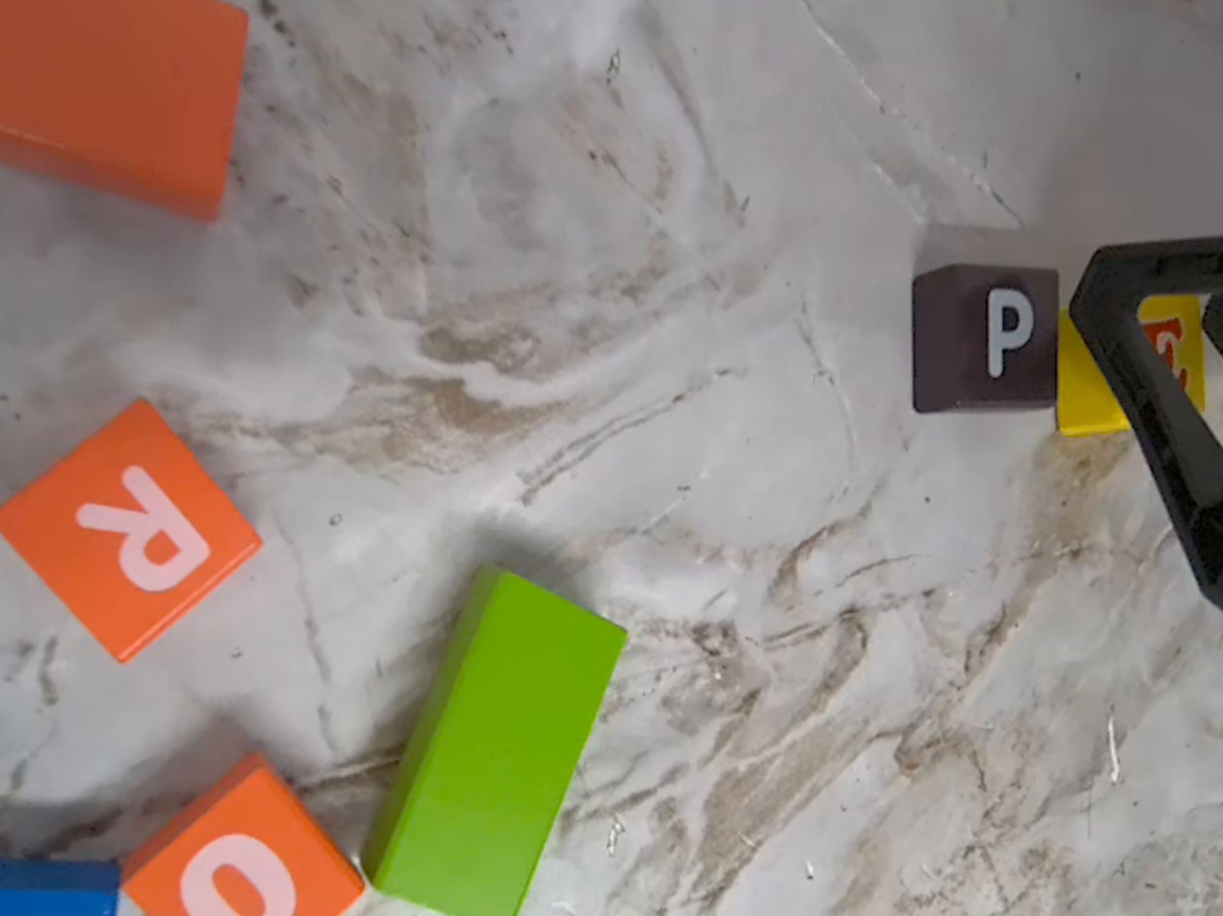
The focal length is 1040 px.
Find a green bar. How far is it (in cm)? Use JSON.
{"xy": [498, 750], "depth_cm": 19.3}
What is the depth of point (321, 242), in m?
0.19
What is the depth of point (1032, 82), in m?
0.25
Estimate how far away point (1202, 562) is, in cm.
19.0
